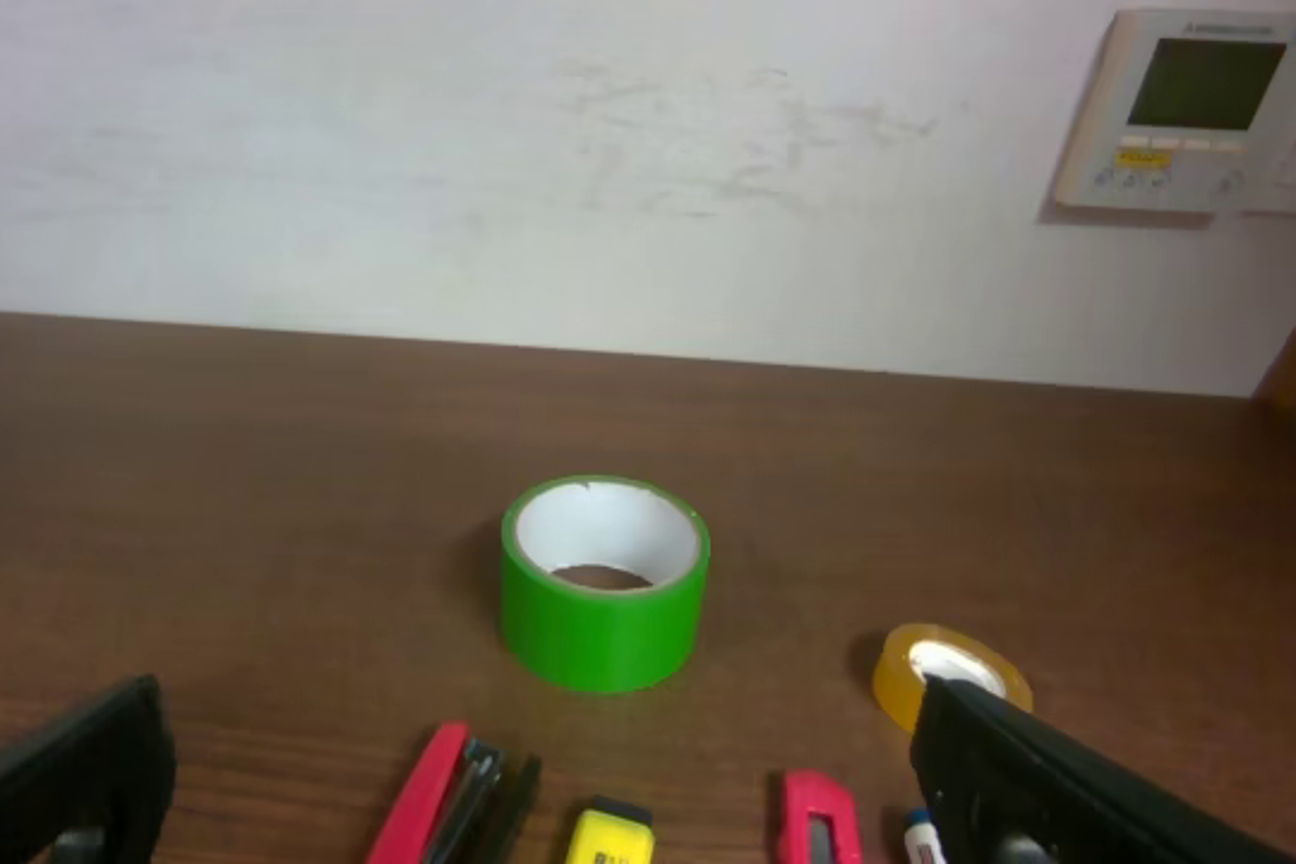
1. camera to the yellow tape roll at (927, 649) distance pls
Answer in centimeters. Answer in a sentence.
The range from the camera to the yellow tape roll at (927, 649) is 33 cm.
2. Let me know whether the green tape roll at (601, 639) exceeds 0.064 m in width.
yep
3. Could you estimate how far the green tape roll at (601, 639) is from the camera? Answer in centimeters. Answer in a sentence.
From the lens, the green tape roll at (601, 639) is about 30 cm away.
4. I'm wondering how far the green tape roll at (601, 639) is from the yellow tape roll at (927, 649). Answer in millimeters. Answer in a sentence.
Measured in 3D, the distance from the yellow tape roll at (927, 649) to the green tape roll at (601, 639) is 141 mm.
